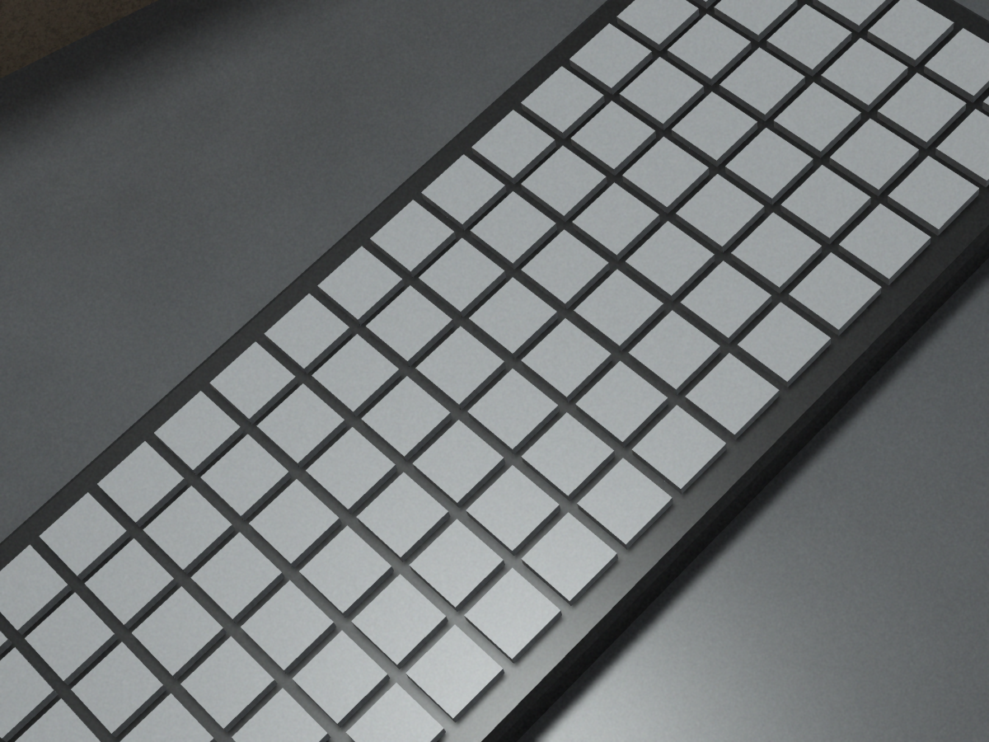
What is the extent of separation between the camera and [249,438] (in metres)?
0.451

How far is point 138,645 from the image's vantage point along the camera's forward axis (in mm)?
431

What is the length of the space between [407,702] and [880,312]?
150mm

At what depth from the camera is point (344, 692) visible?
16.28 inches

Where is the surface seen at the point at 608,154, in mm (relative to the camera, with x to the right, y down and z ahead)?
(30, -57, 476)

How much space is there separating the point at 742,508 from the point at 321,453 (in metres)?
0.105

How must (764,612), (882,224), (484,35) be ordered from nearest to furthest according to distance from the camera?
(764,612)
(882,224)
(484,35)

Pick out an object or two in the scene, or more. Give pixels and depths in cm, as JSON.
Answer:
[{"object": "keyboard", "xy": [515, 387], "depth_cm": 44.6}]

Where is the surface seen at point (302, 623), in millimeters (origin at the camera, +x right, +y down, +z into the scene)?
(-45, 60, 424)

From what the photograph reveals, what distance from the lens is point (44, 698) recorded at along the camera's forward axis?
0.425 m

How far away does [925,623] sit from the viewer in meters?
0.418

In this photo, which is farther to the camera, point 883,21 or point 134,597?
point 883,21

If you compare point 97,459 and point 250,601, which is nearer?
point 250,601

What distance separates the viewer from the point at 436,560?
1.398ft

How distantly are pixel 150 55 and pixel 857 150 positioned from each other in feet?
0.706

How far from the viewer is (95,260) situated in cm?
50.7

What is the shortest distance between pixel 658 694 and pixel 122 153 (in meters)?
0.227

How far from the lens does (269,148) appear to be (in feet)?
1.695
